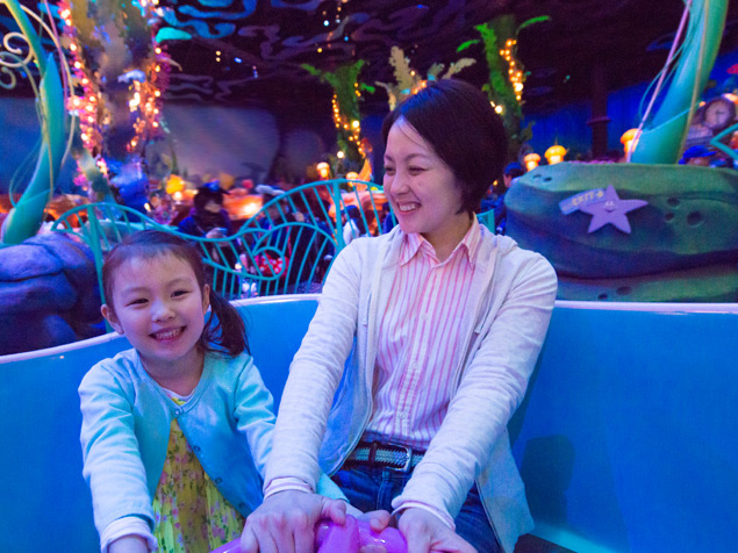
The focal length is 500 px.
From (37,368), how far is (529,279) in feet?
2.69

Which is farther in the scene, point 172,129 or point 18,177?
point 172,129

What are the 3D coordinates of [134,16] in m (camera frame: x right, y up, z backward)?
(-2.18, 2.41, -4.49)

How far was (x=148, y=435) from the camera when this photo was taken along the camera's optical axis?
721 mm

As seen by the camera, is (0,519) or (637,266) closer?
(0,519)

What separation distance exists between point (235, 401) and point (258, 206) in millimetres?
8169

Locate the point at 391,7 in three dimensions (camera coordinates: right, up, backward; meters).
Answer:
(0.25, 3.33, -6.29)

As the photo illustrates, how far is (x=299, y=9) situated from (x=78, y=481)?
21.9ft

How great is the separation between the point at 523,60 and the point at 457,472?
881 centimetres

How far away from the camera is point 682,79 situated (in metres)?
2.17

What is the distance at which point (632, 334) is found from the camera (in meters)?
0.86

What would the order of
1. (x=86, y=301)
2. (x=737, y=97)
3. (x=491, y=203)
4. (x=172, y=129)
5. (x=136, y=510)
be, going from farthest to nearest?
(x=172, y=129) > (x=737, y=97) > (x=491, y=203) > (x=86, y=301) > (x=136, y=510)

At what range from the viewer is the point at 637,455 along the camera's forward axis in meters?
0.85

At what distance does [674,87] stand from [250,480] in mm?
2294

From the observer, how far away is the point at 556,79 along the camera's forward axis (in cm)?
891

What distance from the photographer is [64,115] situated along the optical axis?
132 inches

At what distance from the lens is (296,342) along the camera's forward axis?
1.18 metres

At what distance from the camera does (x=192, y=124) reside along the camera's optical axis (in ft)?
28.2

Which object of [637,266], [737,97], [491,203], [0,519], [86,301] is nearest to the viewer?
[0,519]

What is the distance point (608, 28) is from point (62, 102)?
6.99 metres

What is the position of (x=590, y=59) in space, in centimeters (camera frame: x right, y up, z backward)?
(345, 341, -832)

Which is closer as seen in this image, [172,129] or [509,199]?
[509,199]

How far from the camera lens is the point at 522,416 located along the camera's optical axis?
38.2 inches
